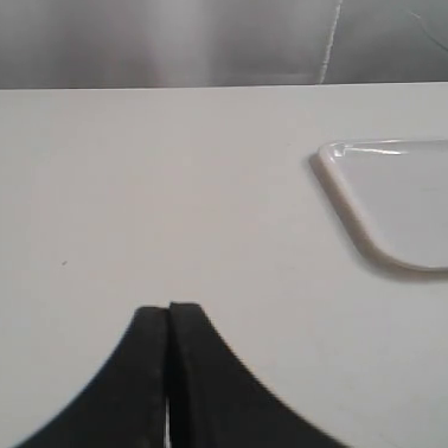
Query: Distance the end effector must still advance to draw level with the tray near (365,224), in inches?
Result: Around 12.1 inches
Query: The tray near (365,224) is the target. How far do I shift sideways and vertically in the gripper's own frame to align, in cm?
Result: 15.1 centimetres right / 8.8 centimetres down
